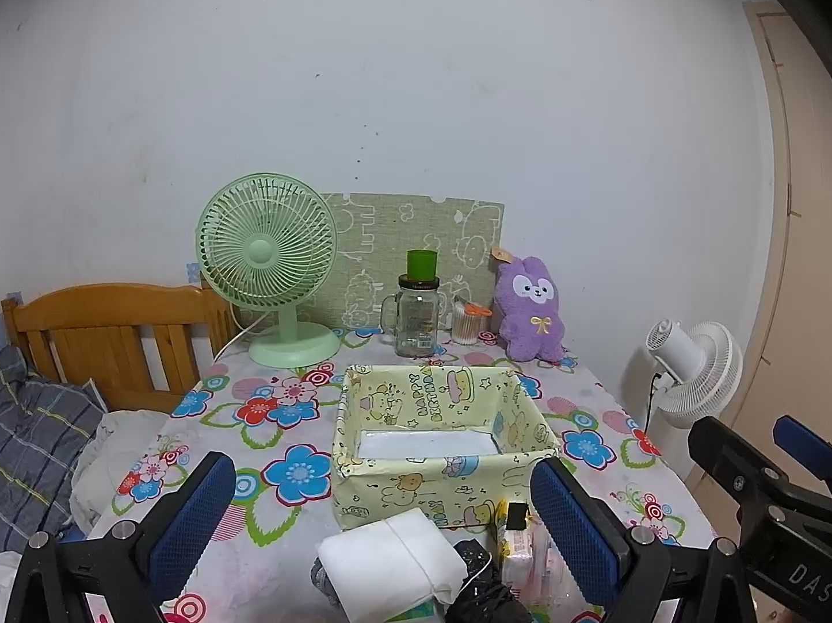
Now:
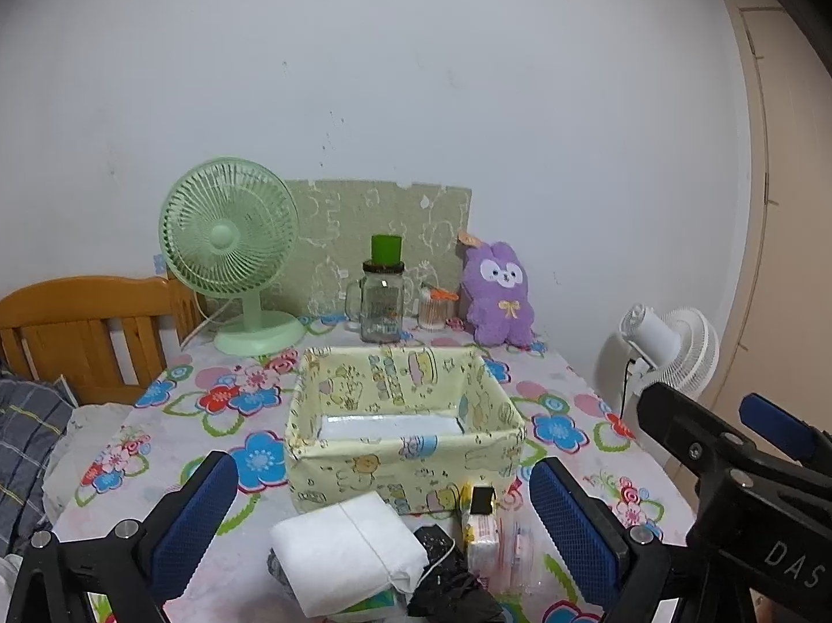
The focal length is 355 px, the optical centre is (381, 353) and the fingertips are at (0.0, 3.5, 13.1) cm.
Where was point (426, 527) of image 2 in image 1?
[465, 542]
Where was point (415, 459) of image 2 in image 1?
[456, 477]
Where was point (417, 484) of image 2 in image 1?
[456, 500]
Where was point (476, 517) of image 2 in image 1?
[511, 532]
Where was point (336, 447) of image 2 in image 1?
[384, 466]
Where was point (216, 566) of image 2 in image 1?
[257, 577]
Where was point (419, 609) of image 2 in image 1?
[456, 619]
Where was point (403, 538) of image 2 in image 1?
[444, 553]
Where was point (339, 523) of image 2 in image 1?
[386, 539]
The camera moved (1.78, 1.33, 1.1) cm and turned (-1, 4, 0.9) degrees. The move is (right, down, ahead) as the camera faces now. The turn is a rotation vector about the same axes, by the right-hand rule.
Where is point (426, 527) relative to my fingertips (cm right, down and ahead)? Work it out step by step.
Match in image 1: (465, 542)
Lens distortion: too large to triangulate
Depth by eye ≈ 23.7 cm
Right of the camera ≈ 3.3 cm
Down from the camera ≈ 12.8 cm
Offset = (right, down, depth) − fingertips = (3.3, 12.8, 23.7) − (0.0, 3.5, 13.1) = (3.3, 9.3, 10.6) cm
Between the fingers? no
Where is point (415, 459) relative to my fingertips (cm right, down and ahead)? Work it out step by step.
Match in image 1: (456, 477)
Lens distortion: too large to triangulate
Depth by eye ≈ 26.5 cm
Right of the camera ≈ 2.6 cm
Down from the camera ≈ 8.2 cm
Offset = (right, down, depth) − fingertips = (2.6, 8.2, 26.5) − (0.0, 3.5, 13.1) = (2.6, 4.7, 13.4) cm
Between the fingers? no
